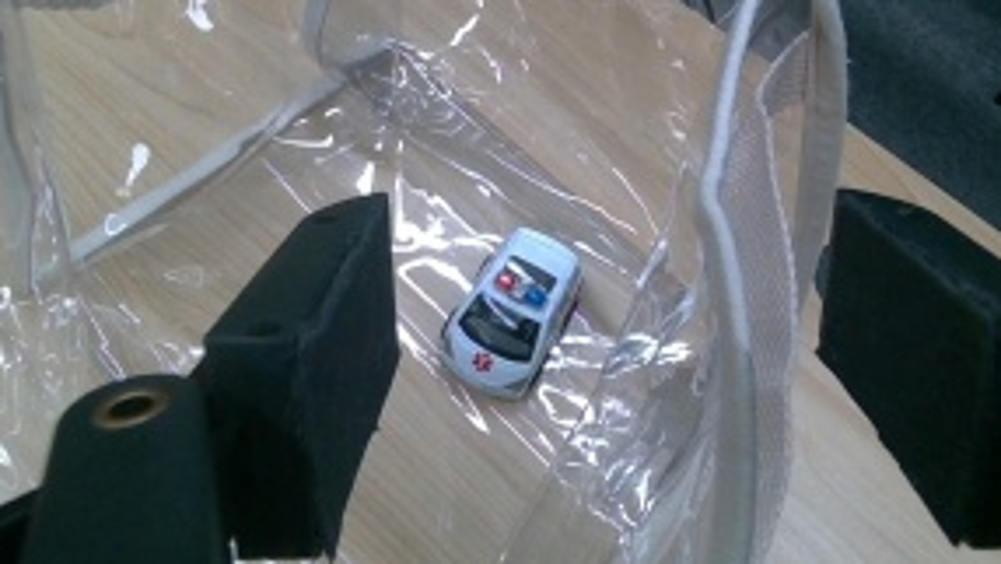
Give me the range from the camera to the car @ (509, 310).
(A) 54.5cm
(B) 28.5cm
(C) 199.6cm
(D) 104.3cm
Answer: (B)
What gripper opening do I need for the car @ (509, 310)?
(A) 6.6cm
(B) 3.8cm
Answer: (B)
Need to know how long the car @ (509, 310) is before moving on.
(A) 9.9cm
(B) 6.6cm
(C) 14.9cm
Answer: (B)
